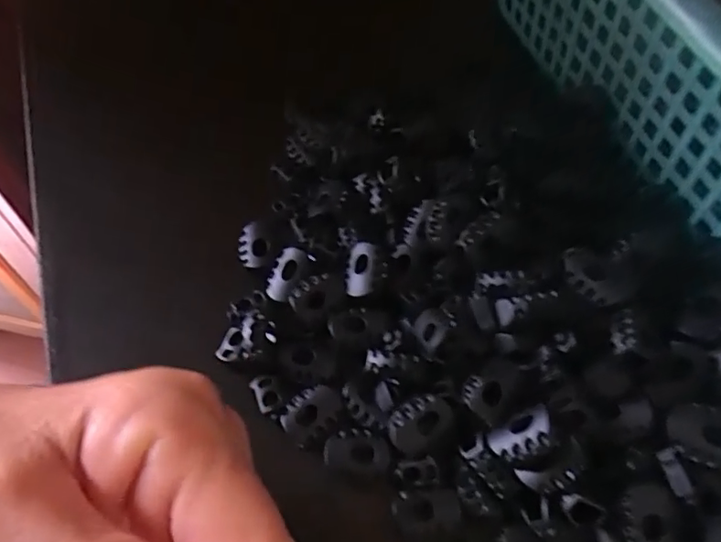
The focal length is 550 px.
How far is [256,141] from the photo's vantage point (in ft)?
1.532

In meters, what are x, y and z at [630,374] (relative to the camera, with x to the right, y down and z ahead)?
(0.084, 0.032, 0.171)

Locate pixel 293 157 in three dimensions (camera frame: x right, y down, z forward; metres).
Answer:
(-0.030, -0.051, 0.248)

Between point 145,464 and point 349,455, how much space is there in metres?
0.082

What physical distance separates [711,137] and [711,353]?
0.242ft

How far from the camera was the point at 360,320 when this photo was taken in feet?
0.648

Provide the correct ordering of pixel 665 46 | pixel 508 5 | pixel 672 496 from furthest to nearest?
pixel 508 5, pixel 665 46, pixel 672 496

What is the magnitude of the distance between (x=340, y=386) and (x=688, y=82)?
0.160 m

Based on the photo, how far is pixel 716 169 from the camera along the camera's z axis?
0.194 m

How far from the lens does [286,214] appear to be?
0.764ft

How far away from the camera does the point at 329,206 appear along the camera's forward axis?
221mm

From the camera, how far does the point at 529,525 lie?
17.5cm

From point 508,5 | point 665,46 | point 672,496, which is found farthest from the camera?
point 508,5

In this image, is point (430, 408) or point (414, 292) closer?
point (430, 408)

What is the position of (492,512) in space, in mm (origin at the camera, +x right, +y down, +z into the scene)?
(42, 77, 177)

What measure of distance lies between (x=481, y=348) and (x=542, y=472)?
0.042 meters

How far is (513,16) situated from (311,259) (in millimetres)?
178

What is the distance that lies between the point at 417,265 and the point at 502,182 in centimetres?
4.5

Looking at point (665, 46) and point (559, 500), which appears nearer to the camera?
point (559, 500)

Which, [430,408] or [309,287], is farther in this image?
[309,287]

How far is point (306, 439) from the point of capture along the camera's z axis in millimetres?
189

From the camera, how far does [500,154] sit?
0.705ft

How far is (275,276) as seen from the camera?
0.213m
